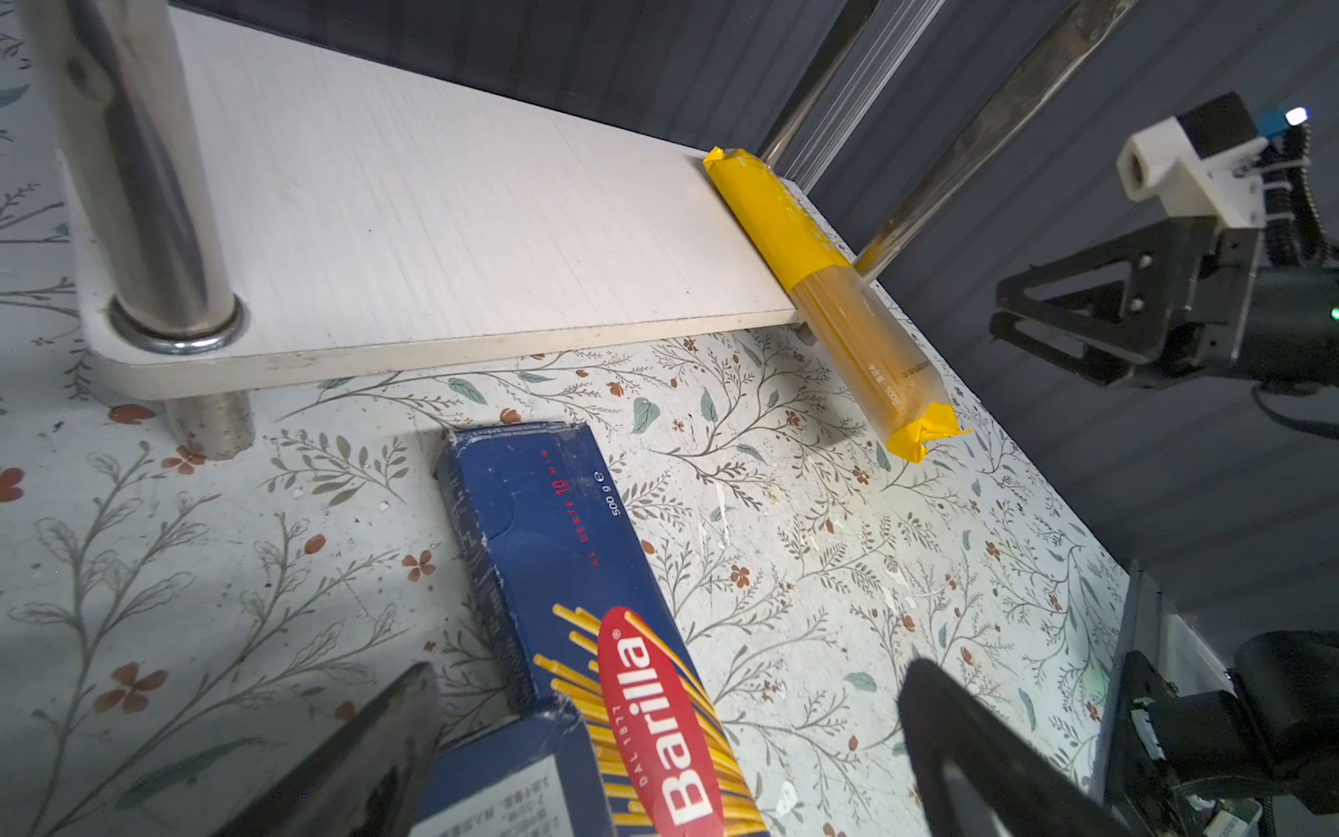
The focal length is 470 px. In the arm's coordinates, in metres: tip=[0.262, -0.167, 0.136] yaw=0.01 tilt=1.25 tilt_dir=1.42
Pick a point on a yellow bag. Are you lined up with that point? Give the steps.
Yellow bag: pixel (895, 381)
Spot straight below the gripper: (579, 743)
Gap right in the picture ≈ 0.198 m
Gap up in the picture ≈ 0.214 m
Picture right, in the arm's axes = (cos(yaw), sin(yaw)) = (cos(0.01), sin(0.01)) = (1.000, 0.010)
Picture up, in the arm's axes = (-sin(yaw), cos(yaw)) = (-0.010, 1.000)
Move = gap right · picture right + gap up · picture up = 0.198 · (1.000, 0.010) + 0.214 · (-0.010, 1.000) = (0.196, 0.216) m
Goal = tip + move = (0.262, -0.167) + (0.196, 0.216) = (0.458, 0.049) m
Distance to move = √(0.196² + 0.216²) = 0.292 m
Lined up (within 0.02 m)? 0.292 ≥ 0.02, so no
